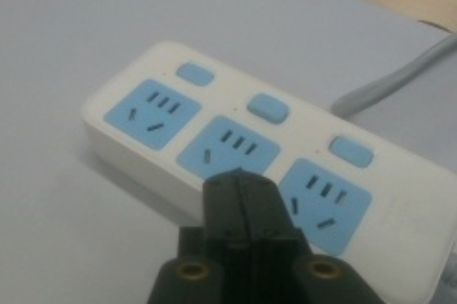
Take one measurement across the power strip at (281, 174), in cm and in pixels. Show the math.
Actual span ≈ 16.4 cm
Opposite edges: (100, 90), (448, 251)
Span in pixels = √((448 - 100)² + (251 - 90)²) = 383 px
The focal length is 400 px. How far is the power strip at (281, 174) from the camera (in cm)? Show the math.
Distance = focal length · actual span / span in pixels = 400 · 16.4 / 383 = 17.1 cm
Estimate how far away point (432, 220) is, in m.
0.15
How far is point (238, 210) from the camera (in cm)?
9.1
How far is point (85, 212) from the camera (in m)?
0.19
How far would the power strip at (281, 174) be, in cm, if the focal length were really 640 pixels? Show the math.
Distance = focal length · actual span / span in pixels = 640 · 16.4 / 383 = 27.4 cm
